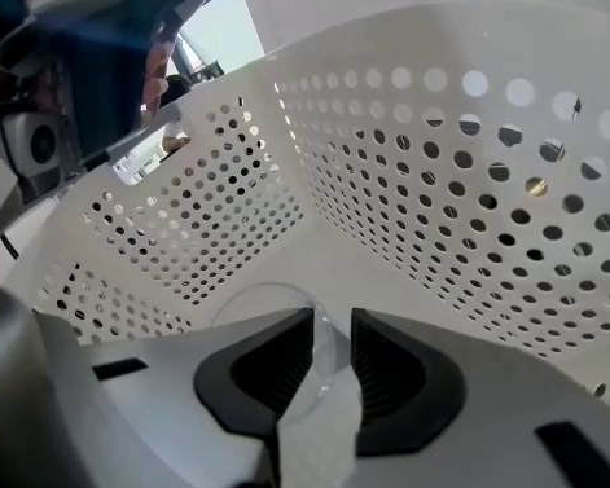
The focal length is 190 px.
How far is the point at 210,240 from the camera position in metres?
0.23

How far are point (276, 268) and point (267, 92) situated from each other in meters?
0.21

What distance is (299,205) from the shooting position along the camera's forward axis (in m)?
0.26

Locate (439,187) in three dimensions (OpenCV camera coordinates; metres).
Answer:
(0.072, -0.029, 0.086)

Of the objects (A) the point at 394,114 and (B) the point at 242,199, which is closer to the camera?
(A) the point at 394,114

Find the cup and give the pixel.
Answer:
(266, 302)

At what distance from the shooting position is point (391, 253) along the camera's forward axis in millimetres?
178

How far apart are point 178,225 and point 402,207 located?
0.22m

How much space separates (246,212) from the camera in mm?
235

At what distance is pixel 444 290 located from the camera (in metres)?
0.14

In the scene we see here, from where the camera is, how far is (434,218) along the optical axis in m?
0.10

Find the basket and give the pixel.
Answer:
(468, 185)

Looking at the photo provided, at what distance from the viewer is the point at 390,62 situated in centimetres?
6.1

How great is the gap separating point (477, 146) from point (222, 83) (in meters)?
0.21

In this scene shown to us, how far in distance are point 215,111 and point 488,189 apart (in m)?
0.22

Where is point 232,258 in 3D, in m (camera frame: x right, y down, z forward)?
(-0.097, 0.020, 0.262)

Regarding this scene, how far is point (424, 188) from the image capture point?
0.315ft

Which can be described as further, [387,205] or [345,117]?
[387,205]

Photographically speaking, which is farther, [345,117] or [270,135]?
[270,135]
